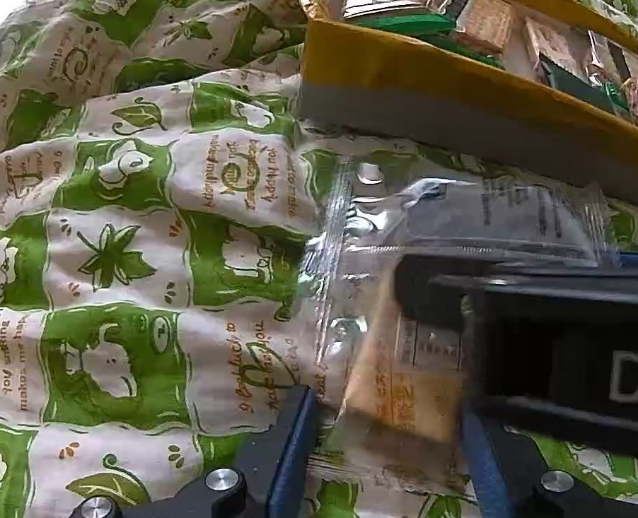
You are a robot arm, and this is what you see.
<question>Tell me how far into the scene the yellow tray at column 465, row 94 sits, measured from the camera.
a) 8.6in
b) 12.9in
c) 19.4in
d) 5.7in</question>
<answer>d</answer>
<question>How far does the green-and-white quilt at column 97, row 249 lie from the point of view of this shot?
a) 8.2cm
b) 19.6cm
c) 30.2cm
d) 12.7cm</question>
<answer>d</answer>
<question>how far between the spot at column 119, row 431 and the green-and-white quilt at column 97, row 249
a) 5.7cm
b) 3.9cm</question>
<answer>a</answer>
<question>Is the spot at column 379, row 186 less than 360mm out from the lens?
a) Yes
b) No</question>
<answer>a</answer>
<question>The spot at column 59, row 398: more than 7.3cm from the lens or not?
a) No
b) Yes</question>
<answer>b</answer>
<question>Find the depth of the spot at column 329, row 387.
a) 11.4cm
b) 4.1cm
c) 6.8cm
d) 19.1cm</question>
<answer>a</answer>
